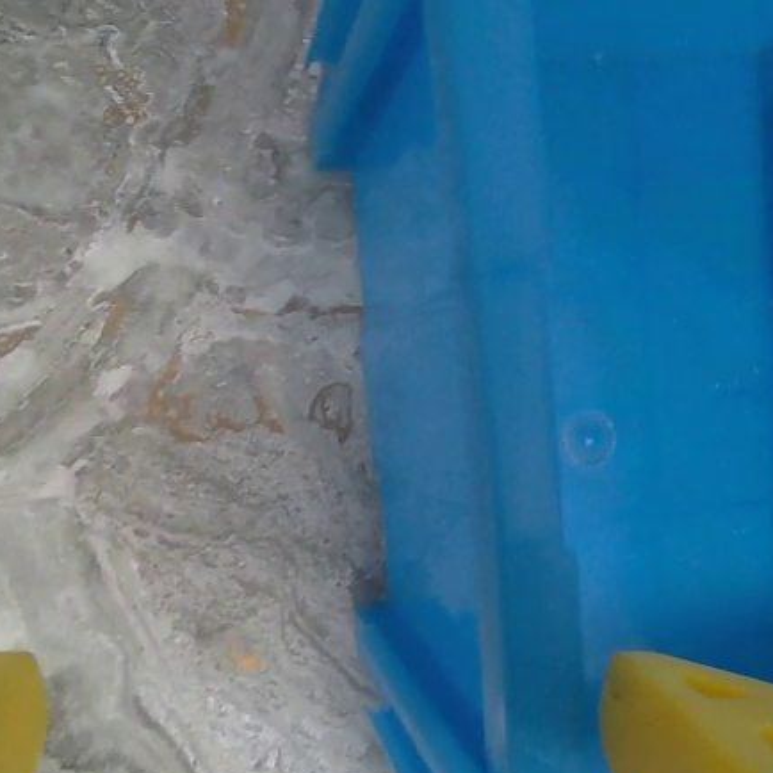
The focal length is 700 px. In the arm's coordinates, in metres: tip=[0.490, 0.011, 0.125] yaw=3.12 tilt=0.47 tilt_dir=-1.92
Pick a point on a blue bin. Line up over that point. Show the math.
Blue bin: at (613, 195)
Going straight down, the gripper lands at: (260, 552)
Gap right in the picture ≈ 0.104 m
Gap up in the picture ≈ 0.103 m
Picture right, in the arm's axes = (cos(yaw), sin(yaw)) = (cos(3.12), sin(3.12)) = (-1.000, 0.022)
Picture up, in the arm's axes = (-sin(yaw), cos(yaw)) = (-0.022, -1.000)
Move = gap right × picture right + gap up × picture up = 0.104 × (-1.000, 0.022) + 0.103 × (-0.022, -1.000) = (-0.106, -0.101) m
Target = tip + move = (0.490, 0.011) + (-0.106, -0.101) = (0.384, -0.090) m
Distance to move = √((-0.106)² + (-0.101)²) = 0.146 m
Lined up to begin with (within 0.02 m)? 0.146 ≥ 0.02, so no
